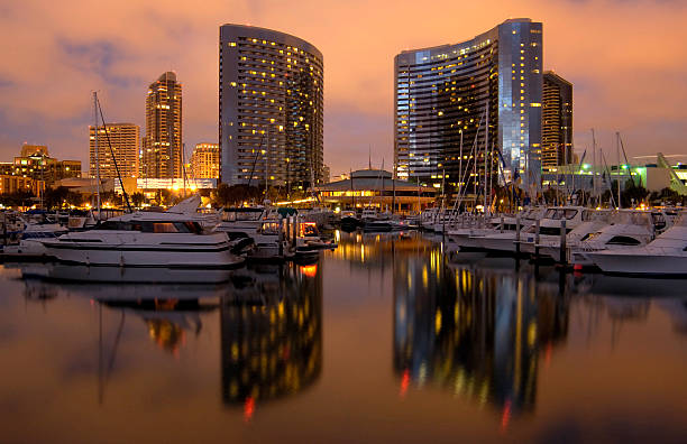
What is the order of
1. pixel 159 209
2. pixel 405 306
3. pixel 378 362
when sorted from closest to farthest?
pixel 378 362 → pixel 405 306 → pixel 159 209

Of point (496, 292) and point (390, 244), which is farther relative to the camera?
point (390, 244)

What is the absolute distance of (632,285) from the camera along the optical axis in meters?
24.3

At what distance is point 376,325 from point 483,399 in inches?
273

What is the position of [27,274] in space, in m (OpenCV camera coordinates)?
(-16.82, 2.78, 27.95)

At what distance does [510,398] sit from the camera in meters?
10.7

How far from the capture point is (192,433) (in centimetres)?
902

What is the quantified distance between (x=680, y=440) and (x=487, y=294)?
13.9m

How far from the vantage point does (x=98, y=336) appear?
15.6m

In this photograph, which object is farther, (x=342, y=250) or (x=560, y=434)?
(x=342, y=250)

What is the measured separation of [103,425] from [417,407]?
18.8 feet

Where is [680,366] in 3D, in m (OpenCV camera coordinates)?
(8.49, 3.63, 13.21)

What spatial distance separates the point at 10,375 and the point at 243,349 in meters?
5.31

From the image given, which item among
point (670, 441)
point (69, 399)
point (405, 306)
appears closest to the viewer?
point (670, 441)

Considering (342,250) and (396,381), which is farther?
(342,250)

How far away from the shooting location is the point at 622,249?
2688 centimetres

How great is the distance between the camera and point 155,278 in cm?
2505

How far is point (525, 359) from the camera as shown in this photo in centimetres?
1337

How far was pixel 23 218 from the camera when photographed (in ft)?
180

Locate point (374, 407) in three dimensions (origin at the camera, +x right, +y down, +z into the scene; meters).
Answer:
(0.59, 3.57, 10.10)

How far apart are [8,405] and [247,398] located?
15.0ft

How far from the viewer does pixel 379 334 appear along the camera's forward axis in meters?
16.0

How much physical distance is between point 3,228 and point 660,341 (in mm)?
47654
